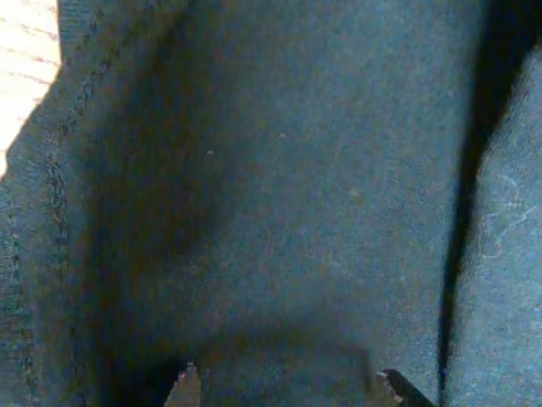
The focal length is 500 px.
i need the depth for point (105, 0)
Answer in centimeters. Reply in plain English. Relative to the camera, point (105, 0) sits at a depth of 10.3 centimetres.
depth from camera for point (407, 237)
Answer in centimeters. Reply in plain English. The camera sees point (407, 237) at a depth of 11.7 centimetres.
From where this photo was taken, how far away is point (26, 37)? Answer in centimeters. Reply in plain English. The distance from the camera to point (26, 37) is 10.5 centimetres.
depth of point (405, 352)
Answer in centimeters. Reply in plain English. Relative to the camera, point (405, 352) sits at a depth of 12.3 centimetres.
distance from camera to point (427, 23)? Answer in centimeters. Reply in plain English. Point (427, 23) appears at a camera distance of 10.6 centimetres.
how far away is point (457, 273) from the camera in this shot
Answer in centimeters. Reply in plain English. Seen from the camera, point (457, 273) lies at a depth of 11.9 centimetres.
What is the depth value of point (84, 290)? Answer in centimeters. Reply in plain English. The distance between the lens and point (84, 290) is 11.5 centimetres.
